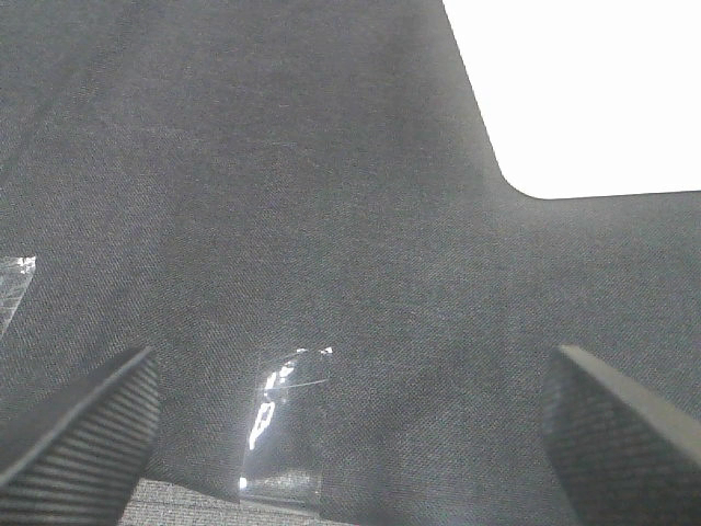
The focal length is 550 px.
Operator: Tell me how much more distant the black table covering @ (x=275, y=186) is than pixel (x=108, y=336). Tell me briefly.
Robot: Subtracting the depth of pixel (x=108, y=336) from that of the black table covering @ (x=275, y=186) gives 0.072 m.
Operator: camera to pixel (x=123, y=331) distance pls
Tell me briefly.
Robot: From the viewpoint of this photo, pixel (x=123, y=331) is 0.351 m away.
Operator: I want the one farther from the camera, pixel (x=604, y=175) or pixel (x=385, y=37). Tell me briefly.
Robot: Between pixel (x=604, y=175) and pixel (x=385, y=37), the greater distance from the camera belongs to pixel (x=385, y=37).
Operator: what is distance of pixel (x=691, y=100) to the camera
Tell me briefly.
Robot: Pixel (x=691, y=100) lies at roughly 0.491 m from the camera.
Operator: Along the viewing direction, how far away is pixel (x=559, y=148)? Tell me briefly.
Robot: The distance from the camera to pixel (x=559, y=148) is 0.454 m.
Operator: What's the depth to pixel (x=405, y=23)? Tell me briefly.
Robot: In this image, the depth of pixel (x=405, y=23) is roughly 0.537 m.
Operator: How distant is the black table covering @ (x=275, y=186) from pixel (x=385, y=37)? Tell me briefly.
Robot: The real-world distance between pixel (x=385, y=37) and the black table covering @ (x=275, y=186) is approximately 0.205 m.
